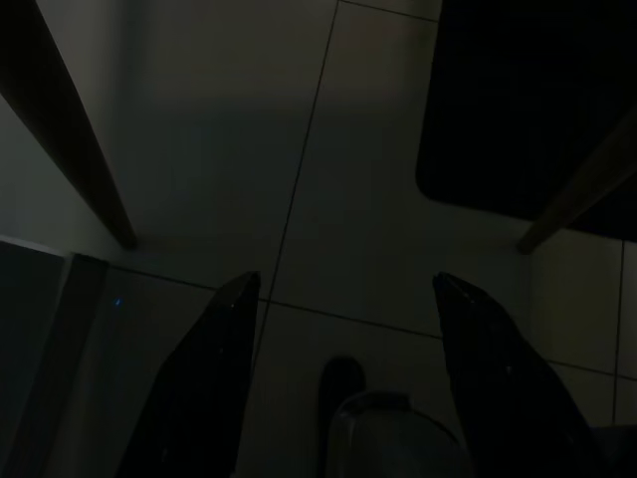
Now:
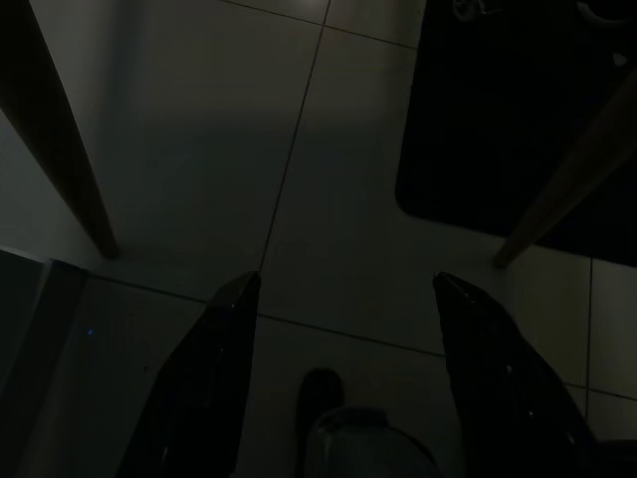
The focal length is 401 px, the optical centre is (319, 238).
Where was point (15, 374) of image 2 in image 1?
[43, 366]
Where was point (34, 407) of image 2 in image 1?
[63, 396]
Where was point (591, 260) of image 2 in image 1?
[623, 244]
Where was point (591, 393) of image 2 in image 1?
[620, 381]
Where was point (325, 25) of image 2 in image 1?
[340, 0]
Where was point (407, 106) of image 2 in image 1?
[428, 83]
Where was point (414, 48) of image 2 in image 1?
[435, 20]
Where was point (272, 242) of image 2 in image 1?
[290, 230]
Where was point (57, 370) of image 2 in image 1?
[83, 360]
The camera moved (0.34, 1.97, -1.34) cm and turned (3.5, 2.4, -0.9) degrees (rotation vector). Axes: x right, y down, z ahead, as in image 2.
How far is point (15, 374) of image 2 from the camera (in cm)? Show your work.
Same point in image 1: (43, 366)
Lens distortion: small
Corrected for the turn = (43, 366) rotated by (-3.5, -2.4, 0.9) degrees = (9, 393)
Shift in y = 393 - 374 = 19 px
Pixels from centre = 393 - 238 = 155 px
Depth = (focal length * move down - pixels from centre * move ahead) / shift = (401 * 1.97 - 155 * (-1.34)) / 19 = (789.97 - (-207.7)) / 19 = 997.67 / 19 = 52.5 cm
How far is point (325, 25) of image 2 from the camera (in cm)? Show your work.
Same point in image 1: (340, 0)
Lens distortion: small
Corrected for the turn = (340, 0) rotated by (-3.5, -2.4, 0.9) degrees = (326, 33)
Shift in y = 33 - 25 = 8 px, too small to triangulate
Estimated depth: about 80.7 cm
